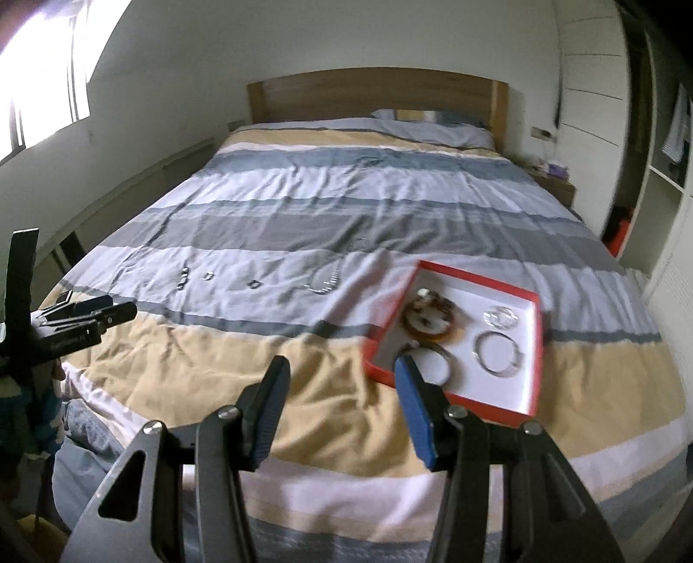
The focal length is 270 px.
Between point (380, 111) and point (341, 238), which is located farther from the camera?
point (380, 111)

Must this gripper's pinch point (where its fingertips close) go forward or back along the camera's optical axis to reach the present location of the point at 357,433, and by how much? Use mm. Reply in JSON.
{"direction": "forward", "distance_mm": 123}

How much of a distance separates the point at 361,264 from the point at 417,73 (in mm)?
1646

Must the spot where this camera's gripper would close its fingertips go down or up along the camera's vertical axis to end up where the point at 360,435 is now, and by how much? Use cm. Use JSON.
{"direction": "down", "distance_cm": 11.5}

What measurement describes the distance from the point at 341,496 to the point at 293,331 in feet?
0.728

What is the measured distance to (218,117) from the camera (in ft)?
5.528

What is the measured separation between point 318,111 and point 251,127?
48.2 centimetres

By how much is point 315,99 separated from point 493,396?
6.356 feet

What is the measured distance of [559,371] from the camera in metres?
0.260

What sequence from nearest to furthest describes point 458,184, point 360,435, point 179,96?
point 360,435
point 458,184
point 179,96

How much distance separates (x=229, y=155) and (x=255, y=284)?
3.889ft

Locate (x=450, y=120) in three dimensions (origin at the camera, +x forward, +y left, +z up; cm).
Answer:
(133.0, -68.4, 108.6)

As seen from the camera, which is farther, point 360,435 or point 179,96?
point 179,96

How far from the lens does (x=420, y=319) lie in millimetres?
364

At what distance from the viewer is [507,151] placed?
1.477 metres

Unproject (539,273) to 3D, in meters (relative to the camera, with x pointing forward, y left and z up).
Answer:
(0.407, -0.378, 0.035)

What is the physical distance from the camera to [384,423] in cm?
25.9

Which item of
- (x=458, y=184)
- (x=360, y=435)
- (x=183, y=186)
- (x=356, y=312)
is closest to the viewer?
(x=360, y=435)

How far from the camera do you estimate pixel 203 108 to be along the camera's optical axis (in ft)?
5.142

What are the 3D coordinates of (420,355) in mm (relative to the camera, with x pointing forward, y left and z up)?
(324, -100, -82)

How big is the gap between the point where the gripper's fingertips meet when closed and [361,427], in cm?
17.0

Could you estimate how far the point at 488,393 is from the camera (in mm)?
272

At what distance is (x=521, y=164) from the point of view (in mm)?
1410

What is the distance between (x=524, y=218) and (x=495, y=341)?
1.512ft

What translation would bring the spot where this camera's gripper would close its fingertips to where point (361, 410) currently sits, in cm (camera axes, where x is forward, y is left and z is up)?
(15.0, -2.0, -9.8)

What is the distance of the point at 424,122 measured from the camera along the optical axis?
1.328 meters

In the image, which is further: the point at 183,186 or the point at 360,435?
the point at 183,186
